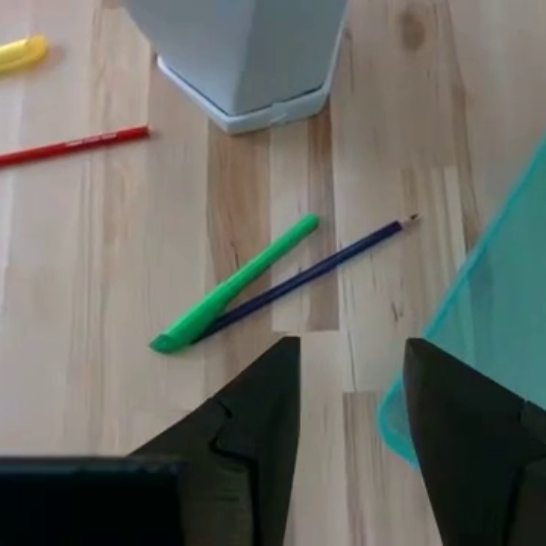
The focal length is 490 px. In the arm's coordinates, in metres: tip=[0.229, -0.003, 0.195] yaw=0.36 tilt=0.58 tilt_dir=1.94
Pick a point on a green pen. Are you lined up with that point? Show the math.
Green pen: pixel (176, 338)
Where the gripper would land: (334, 384)
Offset right in the image ≈ -0.100 m
Offset up in the image ≈ 0.028 m
Image right, in the arm's axes = (cos(yaw), sin(yaw)) = (cos(0.36), sin(0.36)) = (0.936, 0.352)
Image up, in the arm's axes = (-sin(yaw), cos(yaw)) = (-0.352, 0.936)
Move = offset right × image right + offset up × image up = -0.100 × (0.936, 0.352) + 0.028 × (-0.352, 0.936) = (-0.103, -0.009) m
Target = tip + move = (0.229, -0.003) + (-0.103, -0.009) = (0.126, -0.012) m
Length of the move = √((-0.103)² + (-0.009)²) = 0.103 m
Lined up (within 0.02 m)? 0.103 ≥ 0.02, so no
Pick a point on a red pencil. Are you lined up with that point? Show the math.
Red pencil: pixel (34, 153)
Where the gripper would land: (334, 384)
Offset right in the image ≈ -0.208 m
Offset up in the image ≈ 0.156 m
Image right, in the arm's axes = (cos(yaw), sin(yaw)) = (cos(0.36), sin(0.36)) = (0.936, 0.352)
Image up, in the arm's axes = (-sin(yaw), cos(yaw)) = (-0.352, 0.936)
Move = offset right × image right + offset up × image up = -0.208 × (0.936, 0.352) + 0.156 × (-0.352, 0.936) = (-0.250, 0.073) m
Target = tip + move = (0.229, -0.003) + (-0.250, 0.073) = (-0.021, 0.070) m
Length of the move = √((-0.250)² + 0.073²) = 0.260 m
Lined up (within 0.02 m)? 0.260 ≥ 0.02, so no
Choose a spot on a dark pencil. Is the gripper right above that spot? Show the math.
Dark pencil: pixel (307, 275)
Where the gripper would land: (334, 384)
Offset right in the image ≈ -0.017 m
Offset up in the image ≈ 0.071 m
Image right, in the arm's axes = (cos(yaw), sin(yaw)) = (cos(0.36), sin(0.36)) = (0.936, 0.352)
Image up, in the arm's axes = (-sin(yaw), cos(yaw)) = (-0.352, 0.936)
Move = offset right × image right + offset up × image up = -0.017 × (0.936, 0.352) + 0.071 × (-0.352, 0.936) = (-0.041, 0.060) m
Target = tip + move = (0.229, -0.003) + (-0.041, 0.060) = (0.188, 0.057) m
Length of the move = √((-0.041)² + 0.060²) = 0.073 m
Lined up (within 0.02 m)? 0.073 ≥ 0.02, so no
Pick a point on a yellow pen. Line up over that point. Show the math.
Yellow pen: pixel (14, 55)
Where the gripper would land: (334, 384)
Offset right in the image ≈ -0.232 m
Offset up in the image ≈ 0.233 m
Image right, in the arm's axes = (cos(yaw), sin(yaw)) = (cos(0.36), sin(0.36)) = (0.936, 0.352)
Image up, in the arm's axes = (-sin(yaw), cos(yaw)) = (-0.352, 0.936)
Move = offset right × image right + offset up × image up = -0.232 × (0.936, 0.352) + 0.233 × (-0.352, 0.936) = (-0.299, 0.136) m
Target = tip + move = (0.229, -0.003) + (-0.299, 0.136) = (-0.070, 0.133) m
Length of the move = √((-0.299)² + 0.136²) = 0.328 m
Lined up already (within 0.02 m)? 0.328 ≥ 0.02, so no
